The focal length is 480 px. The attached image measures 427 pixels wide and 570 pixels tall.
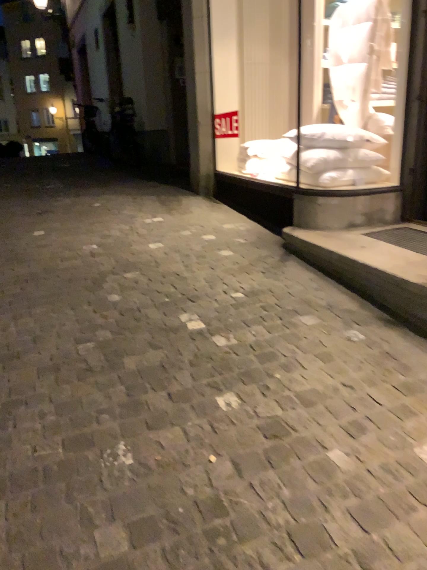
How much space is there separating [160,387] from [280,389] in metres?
0.51

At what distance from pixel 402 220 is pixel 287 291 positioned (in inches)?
52.5

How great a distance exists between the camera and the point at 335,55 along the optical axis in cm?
424

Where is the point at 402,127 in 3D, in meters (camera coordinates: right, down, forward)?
(1.38, -1.10, 3.45)

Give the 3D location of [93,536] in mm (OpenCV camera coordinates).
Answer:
(-342, 740, 1367)

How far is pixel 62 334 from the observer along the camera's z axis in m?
2.47

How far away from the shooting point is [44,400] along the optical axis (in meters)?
1.96

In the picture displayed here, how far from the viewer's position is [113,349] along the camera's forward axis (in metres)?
2.32

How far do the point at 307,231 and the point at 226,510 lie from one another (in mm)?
2523

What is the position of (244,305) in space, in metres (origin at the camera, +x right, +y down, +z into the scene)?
(0.18, 0.15, 2.72)

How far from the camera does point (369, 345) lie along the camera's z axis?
229cm

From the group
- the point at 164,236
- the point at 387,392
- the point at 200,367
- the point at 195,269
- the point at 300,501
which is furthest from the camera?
the point at 164,236

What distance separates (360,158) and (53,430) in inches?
116

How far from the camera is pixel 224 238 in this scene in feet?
12.9

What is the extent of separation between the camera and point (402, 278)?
99.1 inches

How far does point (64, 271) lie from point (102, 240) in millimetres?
721

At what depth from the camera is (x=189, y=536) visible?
136 centimetres

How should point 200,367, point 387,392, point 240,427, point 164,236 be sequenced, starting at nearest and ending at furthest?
point 240,427 → point 387,392 → point 200,367 → point 164,236

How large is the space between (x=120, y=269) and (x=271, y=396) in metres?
1.73

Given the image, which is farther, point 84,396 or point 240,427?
point 84,396

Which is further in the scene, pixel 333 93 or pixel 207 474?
pixel 333 93

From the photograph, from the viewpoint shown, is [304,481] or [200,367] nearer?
[304,481]

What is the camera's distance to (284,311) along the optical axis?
8.60 ft
